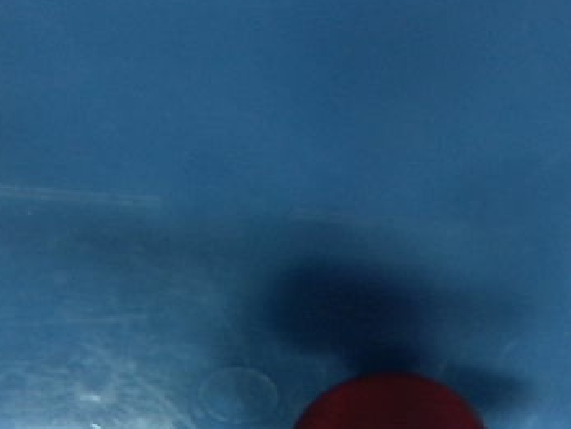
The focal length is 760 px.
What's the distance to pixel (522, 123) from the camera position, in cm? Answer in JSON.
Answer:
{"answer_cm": 12.2}
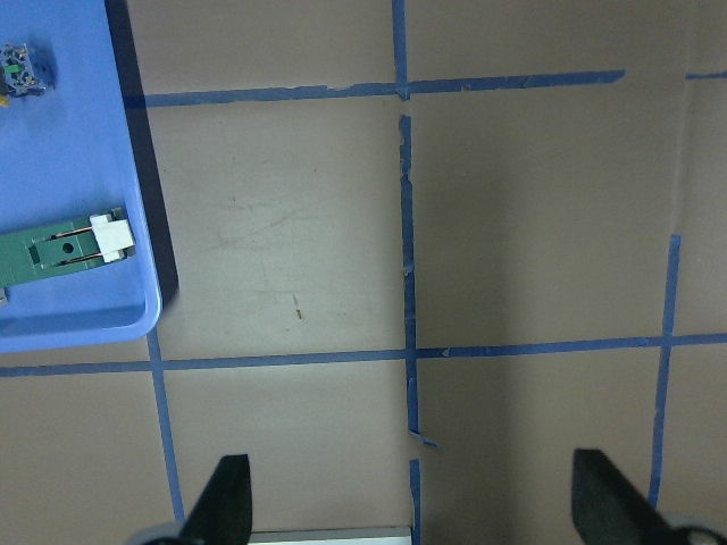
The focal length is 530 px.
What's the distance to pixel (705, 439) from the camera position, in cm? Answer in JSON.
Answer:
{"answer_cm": 51.9}
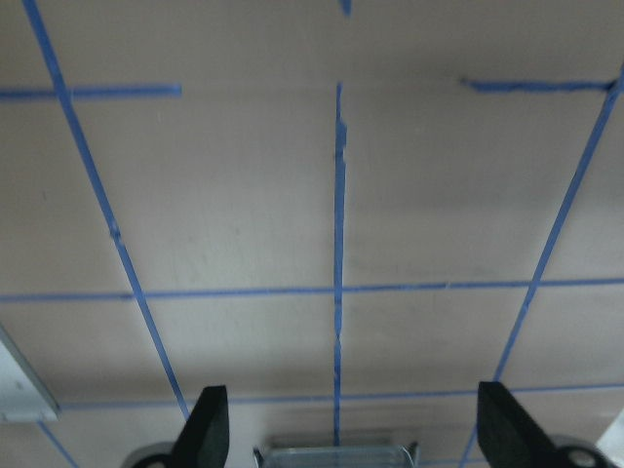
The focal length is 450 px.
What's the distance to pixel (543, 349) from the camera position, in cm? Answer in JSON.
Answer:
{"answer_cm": 63.7}
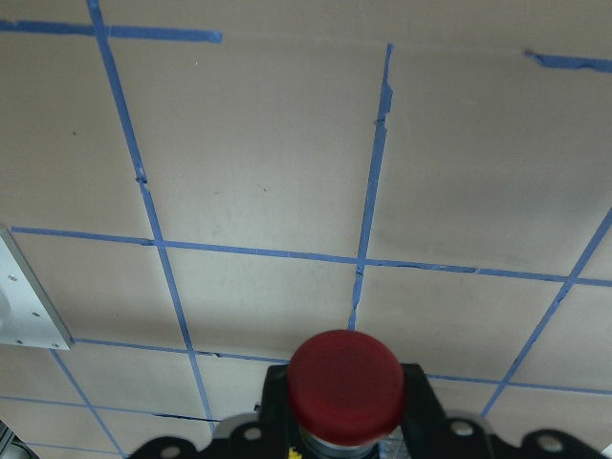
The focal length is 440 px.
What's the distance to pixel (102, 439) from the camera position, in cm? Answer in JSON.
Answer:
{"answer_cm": 97.6}
